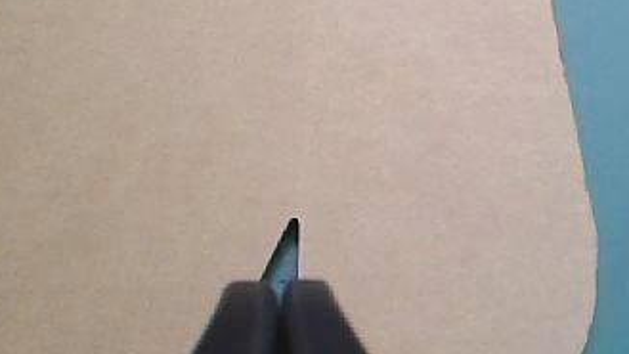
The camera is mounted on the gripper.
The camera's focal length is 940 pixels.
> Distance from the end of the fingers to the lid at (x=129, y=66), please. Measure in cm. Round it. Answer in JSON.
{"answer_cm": 24}
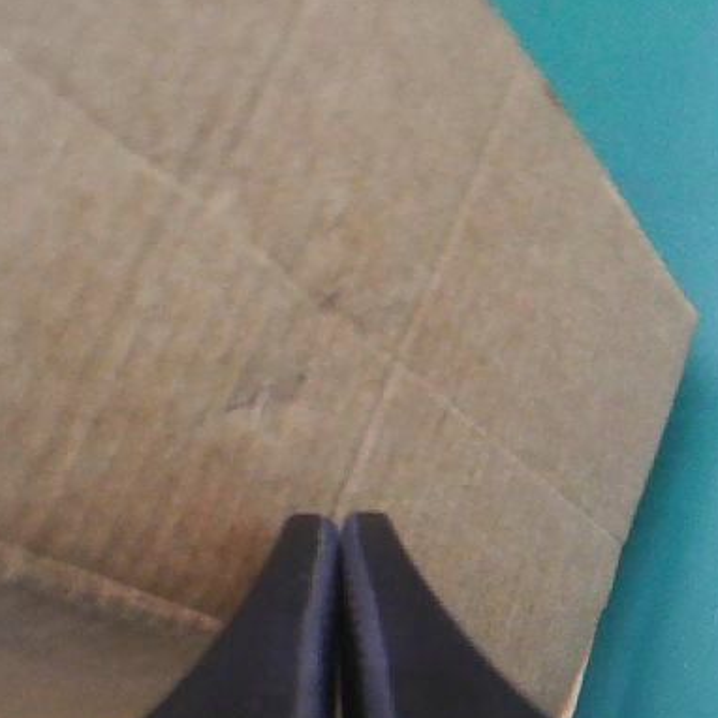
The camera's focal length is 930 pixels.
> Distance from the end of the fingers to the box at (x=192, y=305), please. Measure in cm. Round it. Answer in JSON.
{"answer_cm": 4}
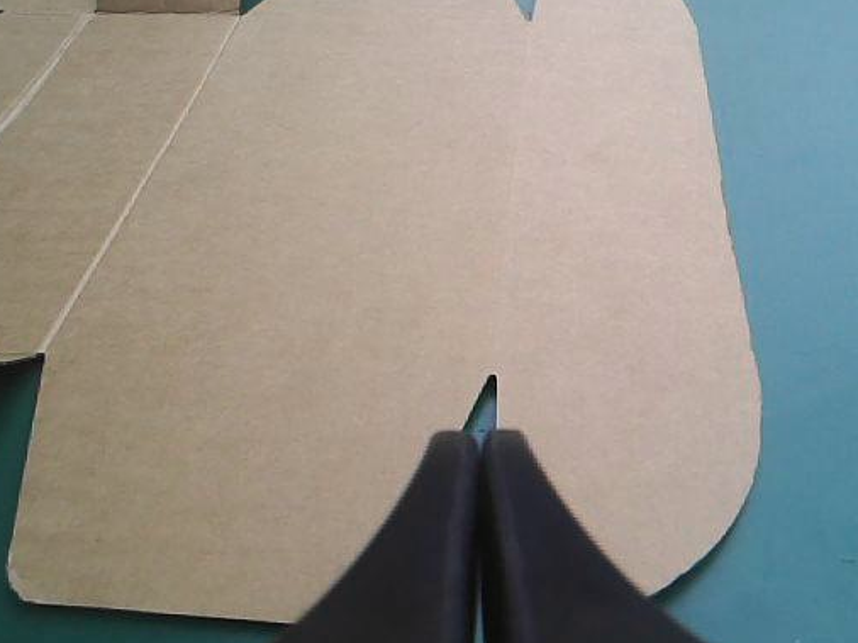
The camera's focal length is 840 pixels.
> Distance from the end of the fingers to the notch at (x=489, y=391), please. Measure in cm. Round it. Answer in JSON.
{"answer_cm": 19}
